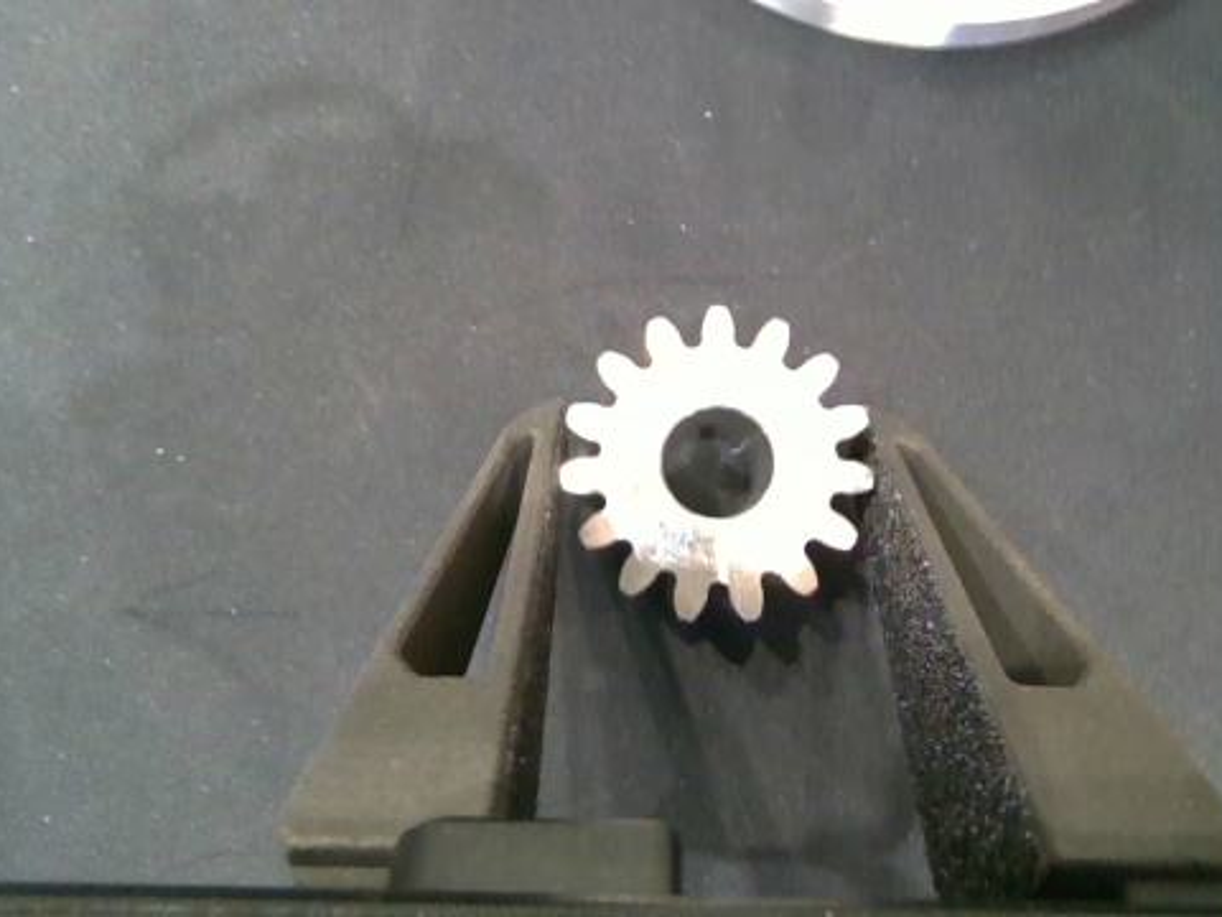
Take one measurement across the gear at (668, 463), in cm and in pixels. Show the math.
Actual size ≈ 4.1 cm
Opposite edges: (563, 463), (864, 463)
Size in pixels = 864 - 563 = 301 px
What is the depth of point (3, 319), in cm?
13.6
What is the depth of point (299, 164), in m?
0.140
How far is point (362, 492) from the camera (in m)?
0.135
